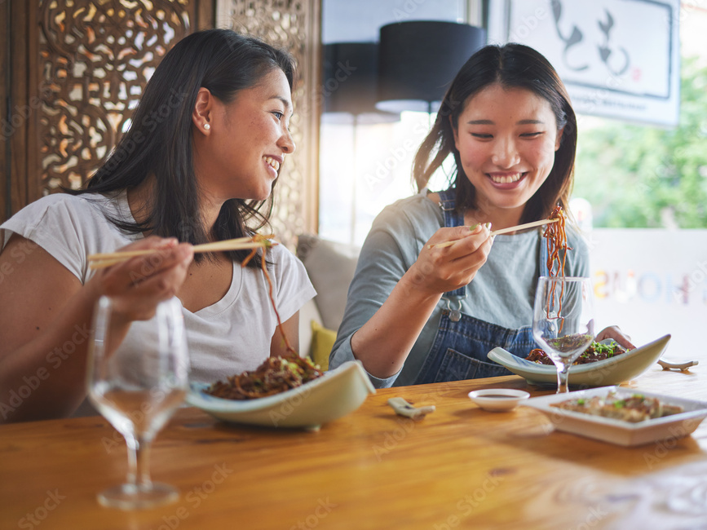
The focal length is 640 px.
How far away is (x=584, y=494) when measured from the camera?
733 millimetres

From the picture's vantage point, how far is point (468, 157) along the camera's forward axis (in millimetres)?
1942

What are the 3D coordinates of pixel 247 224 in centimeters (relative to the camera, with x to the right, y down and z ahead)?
(-33, -13, 202)

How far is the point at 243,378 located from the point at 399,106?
299 centimetres

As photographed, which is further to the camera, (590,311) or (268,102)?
(268,102)

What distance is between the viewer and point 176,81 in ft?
5.23

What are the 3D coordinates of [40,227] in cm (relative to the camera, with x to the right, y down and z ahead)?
(-65, -8, 133)

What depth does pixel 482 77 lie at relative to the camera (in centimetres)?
195

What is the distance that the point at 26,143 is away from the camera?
293cm

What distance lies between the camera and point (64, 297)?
4.26ft

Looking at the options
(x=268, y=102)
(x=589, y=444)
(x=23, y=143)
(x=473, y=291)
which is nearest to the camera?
(x=589, y=444)

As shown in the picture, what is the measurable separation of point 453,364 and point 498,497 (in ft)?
3.67

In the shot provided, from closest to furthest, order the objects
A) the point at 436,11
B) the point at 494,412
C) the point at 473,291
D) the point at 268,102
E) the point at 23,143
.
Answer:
the point at 494,412, the point at 268,102, the point at 473,291, the point at 23,143, the point at 436,11

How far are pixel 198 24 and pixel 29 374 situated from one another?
8.54 feet

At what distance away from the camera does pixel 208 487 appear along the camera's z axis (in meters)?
0.74

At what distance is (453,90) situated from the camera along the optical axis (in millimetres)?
2065

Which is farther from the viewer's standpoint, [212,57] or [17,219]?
[212,57]

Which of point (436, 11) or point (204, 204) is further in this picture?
point (436, 11)

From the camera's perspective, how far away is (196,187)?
1.61 metres

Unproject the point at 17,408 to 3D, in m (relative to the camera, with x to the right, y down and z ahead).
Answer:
(-0.63, 0.27, 1.21)

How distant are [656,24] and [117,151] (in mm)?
4461

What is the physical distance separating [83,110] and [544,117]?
2.20 m

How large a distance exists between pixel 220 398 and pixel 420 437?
321mm
